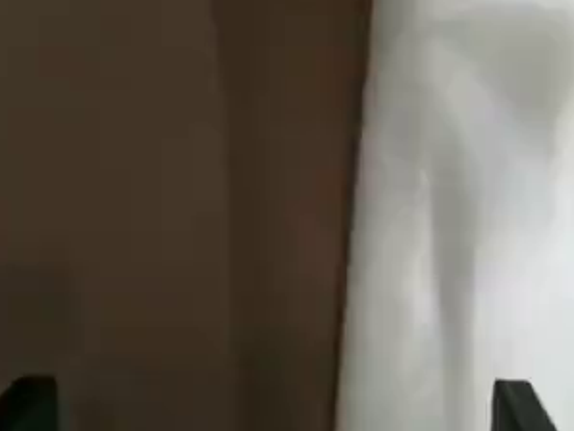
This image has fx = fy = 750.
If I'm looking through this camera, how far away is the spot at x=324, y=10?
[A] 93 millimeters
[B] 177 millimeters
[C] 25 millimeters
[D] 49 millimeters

B

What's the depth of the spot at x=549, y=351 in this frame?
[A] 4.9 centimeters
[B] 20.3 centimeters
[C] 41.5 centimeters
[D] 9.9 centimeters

B

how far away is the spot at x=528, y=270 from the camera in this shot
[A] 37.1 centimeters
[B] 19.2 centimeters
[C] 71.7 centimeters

B

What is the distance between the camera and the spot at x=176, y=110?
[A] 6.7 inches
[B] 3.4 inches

A

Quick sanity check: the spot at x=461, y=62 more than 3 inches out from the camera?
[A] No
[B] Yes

B

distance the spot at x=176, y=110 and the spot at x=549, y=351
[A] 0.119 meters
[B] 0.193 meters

A

